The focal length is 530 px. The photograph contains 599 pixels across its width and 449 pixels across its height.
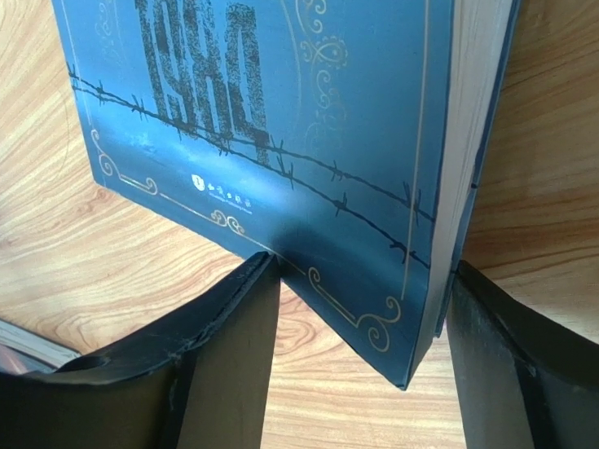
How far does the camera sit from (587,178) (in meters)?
0.113

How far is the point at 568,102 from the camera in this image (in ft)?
0.358

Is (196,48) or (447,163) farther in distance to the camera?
(196,48)

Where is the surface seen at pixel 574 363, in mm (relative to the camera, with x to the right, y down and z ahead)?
(39, 20, 71)

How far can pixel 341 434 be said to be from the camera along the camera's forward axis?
0.219 meters

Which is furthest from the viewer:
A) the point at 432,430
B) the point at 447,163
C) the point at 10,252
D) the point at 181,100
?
the point at 10,252

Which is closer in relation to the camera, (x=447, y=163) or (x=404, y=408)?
(x=447, y=163)

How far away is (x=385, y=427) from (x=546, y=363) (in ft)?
0.457

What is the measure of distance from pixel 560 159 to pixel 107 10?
0.400ft

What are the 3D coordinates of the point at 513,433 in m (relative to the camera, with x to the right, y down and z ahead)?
(0.033, 0.033, 0.079)

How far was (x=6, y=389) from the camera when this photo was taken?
0.045 meters

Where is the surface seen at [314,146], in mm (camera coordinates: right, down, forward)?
(4, -18, 119)

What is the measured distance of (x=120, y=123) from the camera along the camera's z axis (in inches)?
6.58

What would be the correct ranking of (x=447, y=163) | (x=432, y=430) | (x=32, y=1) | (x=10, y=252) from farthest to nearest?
(x=10, y=252), (x=32, y=1), (x=432, y=430), (x=447, y=163)

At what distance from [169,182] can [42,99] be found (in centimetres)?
13.2

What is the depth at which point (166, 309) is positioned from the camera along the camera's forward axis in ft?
0.883

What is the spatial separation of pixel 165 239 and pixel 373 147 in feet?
0.509

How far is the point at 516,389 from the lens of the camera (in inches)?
3.02

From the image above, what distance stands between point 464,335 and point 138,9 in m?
0.114

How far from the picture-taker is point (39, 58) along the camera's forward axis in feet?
0.811

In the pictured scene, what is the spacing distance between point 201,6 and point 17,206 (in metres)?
0.260

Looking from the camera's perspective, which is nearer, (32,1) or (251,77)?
(251,77)

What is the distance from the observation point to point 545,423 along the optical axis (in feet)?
0.208
